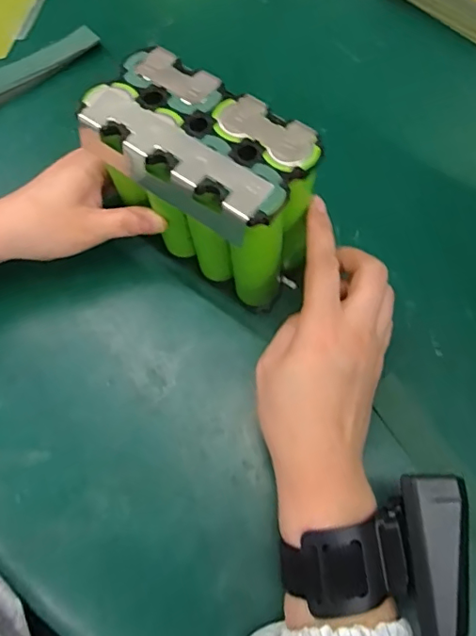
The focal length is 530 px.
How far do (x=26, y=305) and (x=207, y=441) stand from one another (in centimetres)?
16.7

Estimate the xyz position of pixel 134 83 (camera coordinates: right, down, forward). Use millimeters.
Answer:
(-64, -143, 305)

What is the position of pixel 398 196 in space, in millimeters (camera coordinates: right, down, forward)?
(147, -111, 460)

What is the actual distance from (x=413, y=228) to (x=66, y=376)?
11.67 inches

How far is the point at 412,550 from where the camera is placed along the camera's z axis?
0.297 meters

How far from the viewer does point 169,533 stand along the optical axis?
14.29 inches

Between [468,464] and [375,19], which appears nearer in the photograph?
[468,464]

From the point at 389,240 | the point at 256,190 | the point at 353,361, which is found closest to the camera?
the point at 256,190

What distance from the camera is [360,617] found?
0.280 meters

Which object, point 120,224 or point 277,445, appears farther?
point 120,224

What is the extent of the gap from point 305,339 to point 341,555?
0.103 m

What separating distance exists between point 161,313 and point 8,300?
0.113 m

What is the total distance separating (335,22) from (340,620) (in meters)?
0.514

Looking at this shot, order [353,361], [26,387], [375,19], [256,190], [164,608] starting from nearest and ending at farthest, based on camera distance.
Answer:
1. [256,190]
2. [353,361]
3. [164,608]
4. [26,387]
5. [375,19]

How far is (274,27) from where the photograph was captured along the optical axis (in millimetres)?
526

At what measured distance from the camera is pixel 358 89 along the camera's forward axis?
49.9 cm

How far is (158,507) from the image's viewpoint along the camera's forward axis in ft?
1.209

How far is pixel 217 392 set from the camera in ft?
1.273

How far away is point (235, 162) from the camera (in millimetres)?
281

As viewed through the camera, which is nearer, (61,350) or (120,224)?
(120,224)

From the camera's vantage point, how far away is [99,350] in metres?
0.404

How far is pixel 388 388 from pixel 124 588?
0.642ft

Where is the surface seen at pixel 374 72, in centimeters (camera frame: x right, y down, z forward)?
(14.3, -25.6, 50.1)
